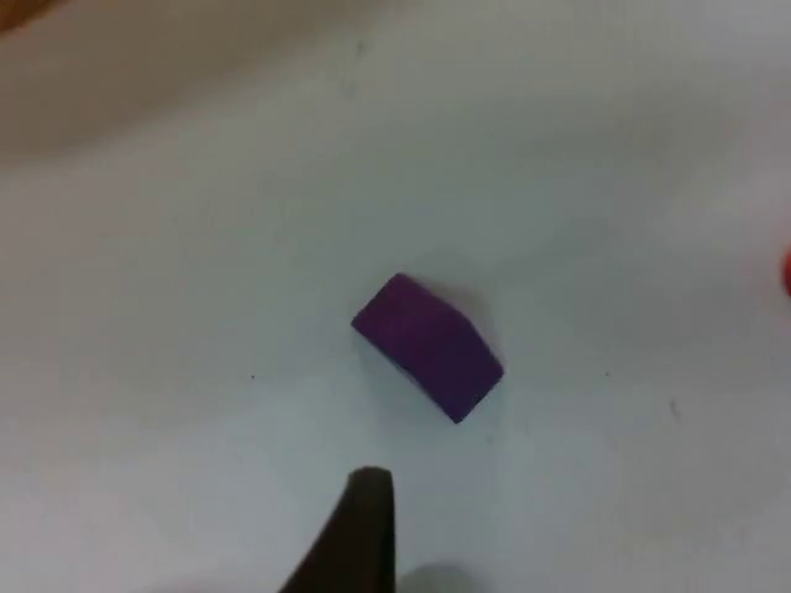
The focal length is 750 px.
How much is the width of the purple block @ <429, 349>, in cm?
I'd put it at 3.1 centimetres.
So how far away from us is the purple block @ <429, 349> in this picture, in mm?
The camera is 287 millimetres from the purple block @ <429, 349>.
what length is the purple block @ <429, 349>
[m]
That's around 0.060 metres.
